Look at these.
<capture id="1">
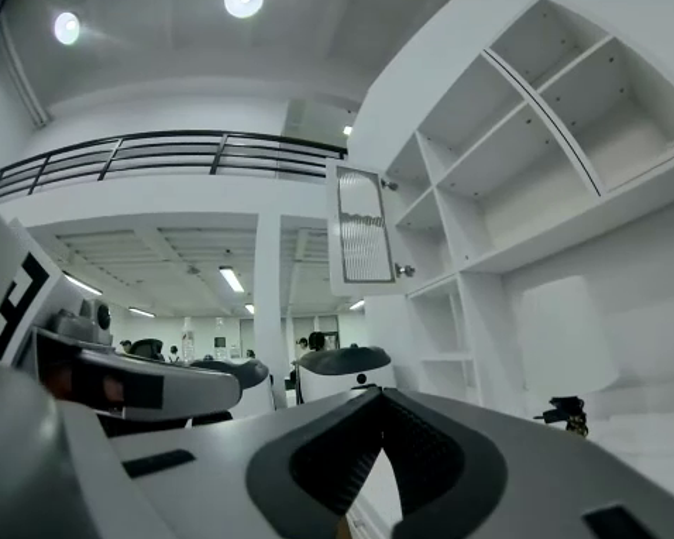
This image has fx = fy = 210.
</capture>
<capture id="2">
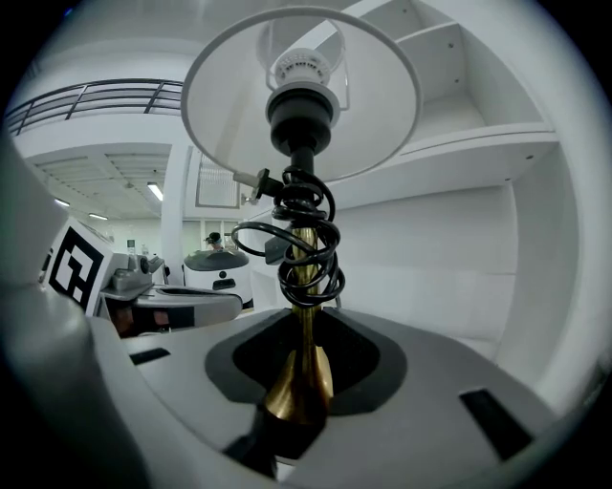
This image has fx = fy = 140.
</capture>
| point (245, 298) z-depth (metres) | 1.0 |
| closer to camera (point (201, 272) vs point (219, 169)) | point (219, 169) |
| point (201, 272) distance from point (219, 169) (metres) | 0.7 |
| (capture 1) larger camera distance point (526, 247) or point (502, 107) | point (502, 107) |
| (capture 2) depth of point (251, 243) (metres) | 0.7 |
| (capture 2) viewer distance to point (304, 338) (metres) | 0.1 |
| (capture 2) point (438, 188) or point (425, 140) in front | point (425, 140) |
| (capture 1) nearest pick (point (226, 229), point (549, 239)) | point (549, 239) |
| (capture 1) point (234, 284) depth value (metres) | 3.7 |
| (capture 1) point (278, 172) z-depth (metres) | 2.4 |
